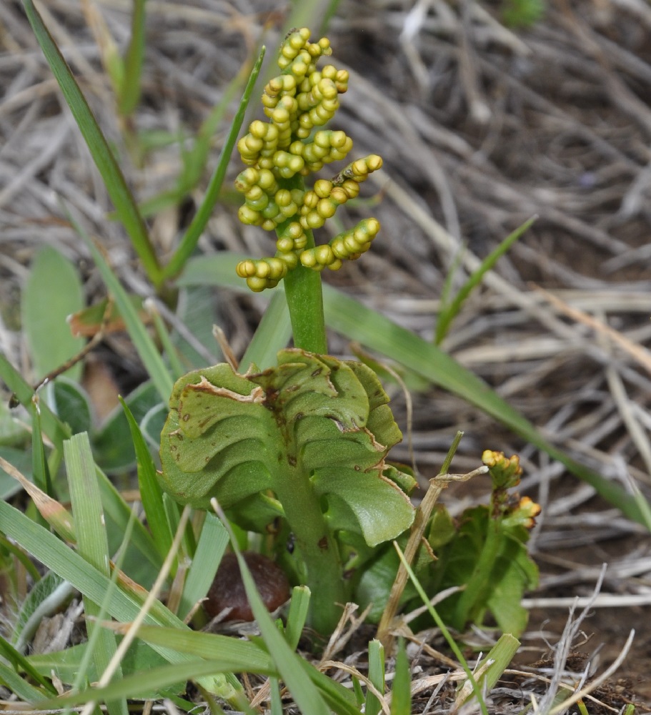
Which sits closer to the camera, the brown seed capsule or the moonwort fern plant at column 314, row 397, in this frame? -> moonwort fern plant
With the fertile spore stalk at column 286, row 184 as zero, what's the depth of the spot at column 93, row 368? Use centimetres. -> 7.9
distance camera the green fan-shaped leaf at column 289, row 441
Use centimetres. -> 11.7
